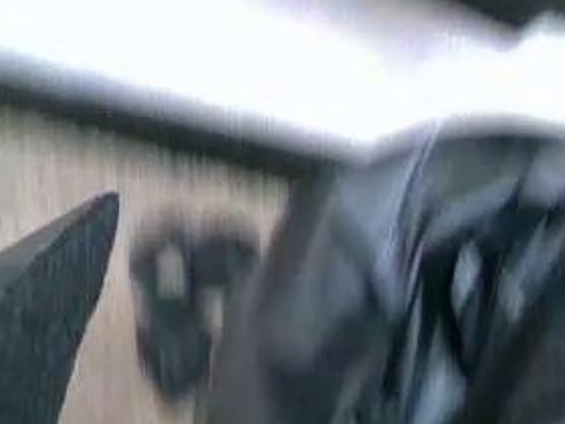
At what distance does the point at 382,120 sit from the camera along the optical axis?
544 millimetres

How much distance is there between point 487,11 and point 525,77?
0.13m

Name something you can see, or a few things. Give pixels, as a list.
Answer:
- garbage bag (527,418)

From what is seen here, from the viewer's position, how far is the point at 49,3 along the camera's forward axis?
450 mm

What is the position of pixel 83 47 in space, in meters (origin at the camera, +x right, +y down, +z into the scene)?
(-0.140, -0.087, 0.473)

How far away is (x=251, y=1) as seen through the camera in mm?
461

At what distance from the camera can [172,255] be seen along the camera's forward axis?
0.54m

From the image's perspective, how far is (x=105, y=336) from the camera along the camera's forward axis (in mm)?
490

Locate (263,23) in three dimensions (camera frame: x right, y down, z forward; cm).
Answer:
(-1.3, -10.1, 47.3)

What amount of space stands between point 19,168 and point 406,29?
0.31m

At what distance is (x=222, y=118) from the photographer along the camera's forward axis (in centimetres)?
52.8

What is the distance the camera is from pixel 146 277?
1.717 ft

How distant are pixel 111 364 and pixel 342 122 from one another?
0.753ft

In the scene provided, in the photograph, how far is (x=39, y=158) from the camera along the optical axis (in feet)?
1.75

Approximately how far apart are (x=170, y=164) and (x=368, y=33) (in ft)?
0.61
